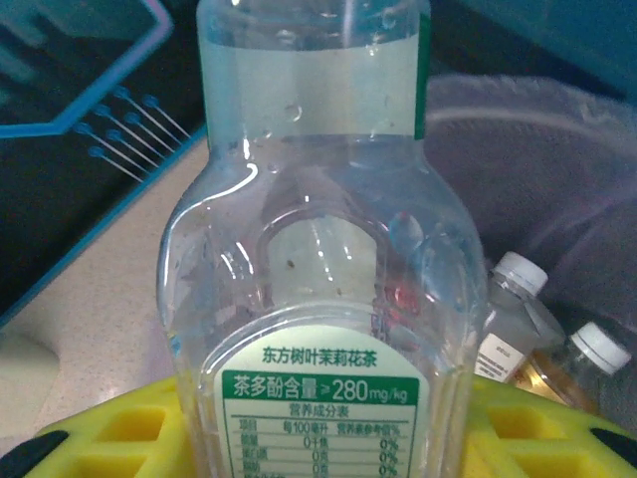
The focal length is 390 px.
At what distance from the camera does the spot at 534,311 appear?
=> Roughly 0.266 m.
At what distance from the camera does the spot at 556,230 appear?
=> Roughly 0.248 m.
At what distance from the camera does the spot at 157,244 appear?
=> Roughly 0.590 m.
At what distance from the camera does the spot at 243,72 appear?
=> Roughly 0.095 m.
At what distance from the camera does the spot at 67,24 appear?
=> Roughly 0.444 m.
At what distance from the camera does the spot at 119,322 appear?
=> Roughly 0.568 m.
